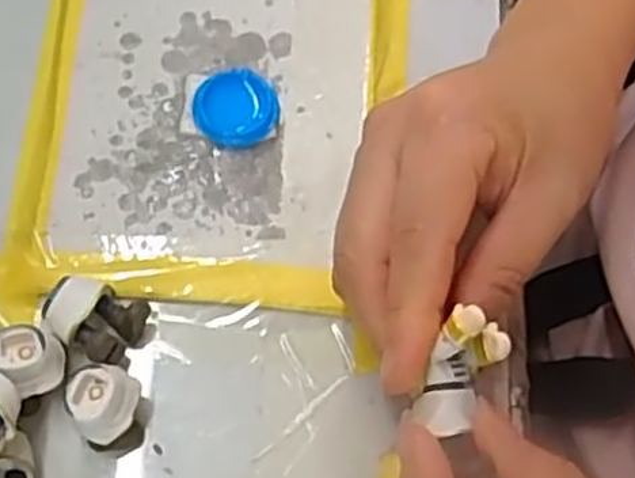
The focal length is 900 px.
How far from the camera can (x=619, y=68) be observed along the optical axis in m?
0.30

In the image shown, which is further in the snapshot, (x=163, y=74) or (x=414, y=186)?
(x=163, y=74)

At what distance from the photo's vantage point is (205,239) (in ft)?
1.00

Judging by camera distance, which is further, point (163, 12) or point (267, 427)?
point (163, 12)

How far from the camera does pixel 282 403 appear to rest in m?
0.29

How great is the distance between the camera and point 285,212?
1.020 feet

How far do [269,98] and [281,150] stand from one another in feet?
0.06

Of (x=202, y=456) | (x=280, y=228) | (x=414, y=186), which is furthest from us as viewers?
(x=280, y=228)

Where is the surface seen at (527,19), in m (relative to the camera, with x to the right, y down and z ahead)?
(0.069, -0.072, 0.308)

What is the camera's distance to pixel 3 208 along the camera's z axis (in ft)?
1.01

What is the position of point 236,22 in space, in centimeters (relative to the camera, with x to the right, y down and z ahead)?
(-3.0, -8.0, 33.8)

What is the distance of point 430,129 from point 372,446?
105mm

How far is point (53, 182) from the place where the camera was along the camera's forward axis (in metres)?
0.31

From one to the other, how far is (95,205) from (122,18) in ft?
0.25

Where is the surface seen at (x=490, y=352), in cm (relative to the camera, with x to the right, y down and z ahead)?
(4.4, 2.9, 23.5)

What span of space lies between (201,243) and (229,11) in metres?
0.09

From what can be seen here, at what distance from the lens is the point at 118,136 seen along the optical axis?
0.32 m

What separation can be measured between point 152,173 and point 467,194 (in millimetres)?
120

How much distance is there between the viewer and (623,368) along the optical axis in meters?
0.36

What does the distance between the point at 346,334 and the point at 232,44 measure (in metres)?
0.12

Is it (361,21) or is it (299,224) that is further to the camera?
(361,21)

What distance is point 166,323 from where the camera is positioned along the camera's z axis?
29.3cm

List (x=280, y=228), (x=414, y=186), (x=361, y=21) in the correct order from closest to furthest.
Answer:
1. (x=414, y=186)
2. (x=280, y=228)
3. (x=361, y=21)
